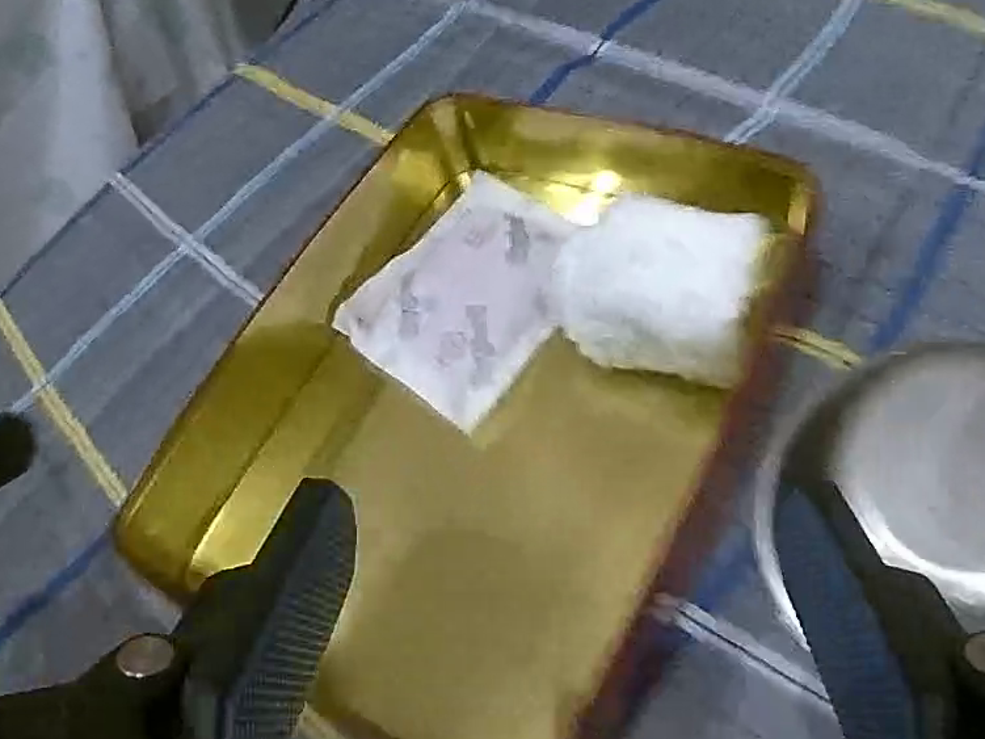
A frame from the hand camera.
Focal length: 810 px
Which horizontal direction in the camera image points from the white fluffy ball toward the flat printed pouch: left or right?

left

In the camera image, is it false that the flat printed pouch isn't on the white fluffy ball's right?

no

